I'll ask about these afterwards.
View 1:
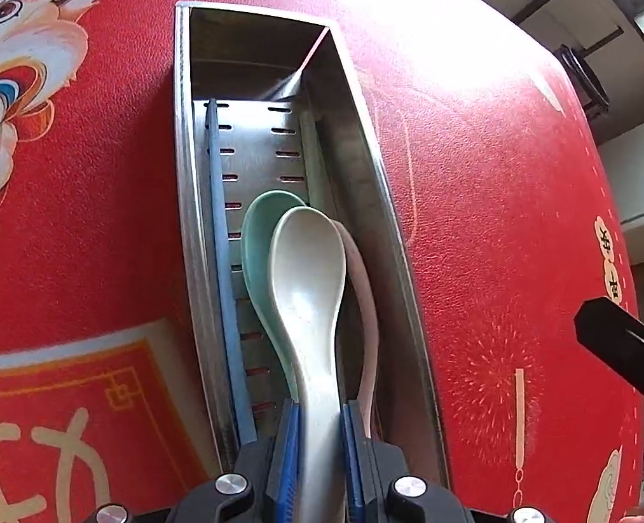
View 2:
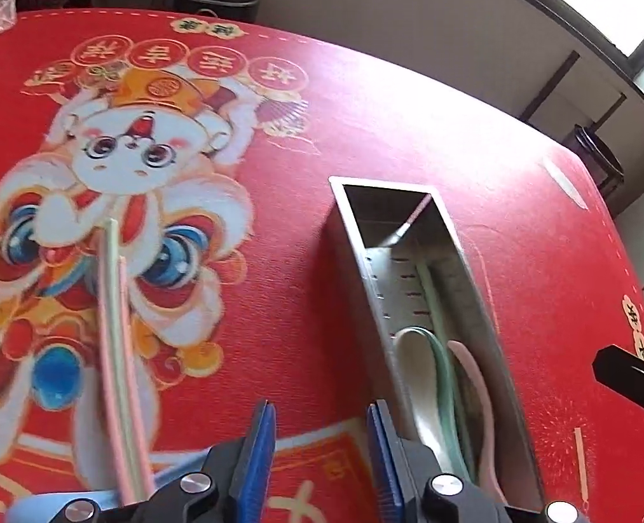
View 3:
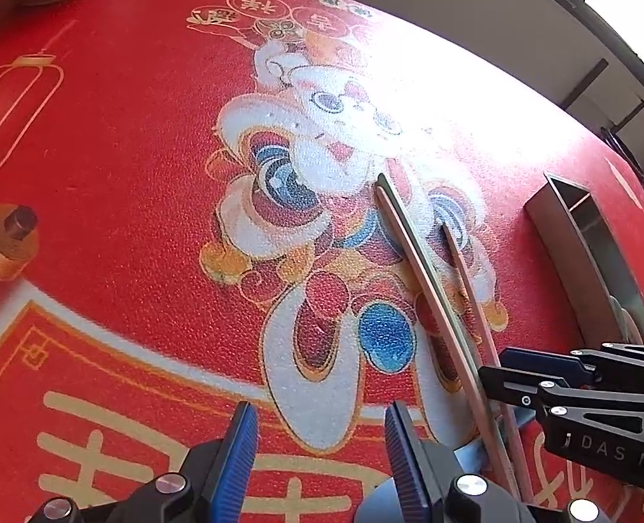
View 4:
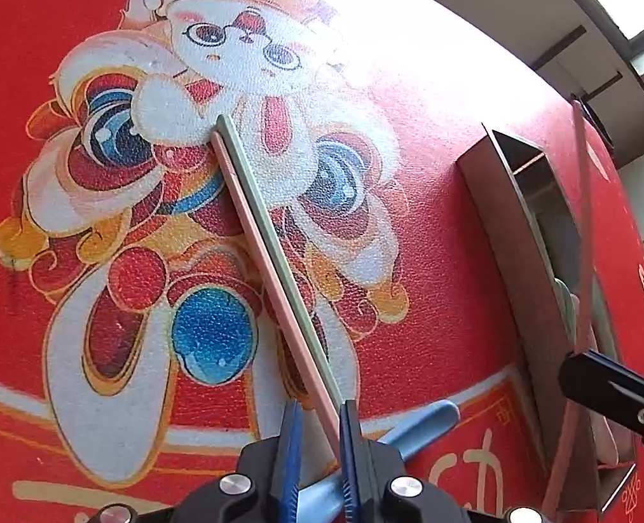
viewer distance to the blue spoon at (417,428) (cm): 16
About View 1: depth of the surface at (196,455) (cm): 14
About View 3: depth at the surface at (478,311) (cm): 23
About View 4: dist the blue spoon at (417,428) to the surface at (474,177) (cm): 19
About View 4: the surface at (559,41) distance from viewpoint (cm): 114
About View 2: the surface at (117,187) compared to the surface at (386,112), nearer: surface at (117,187)
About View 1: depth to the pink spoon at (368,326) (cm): 17
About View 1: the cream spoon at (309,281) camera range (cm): 14
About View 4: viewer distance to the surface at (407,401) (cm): 18
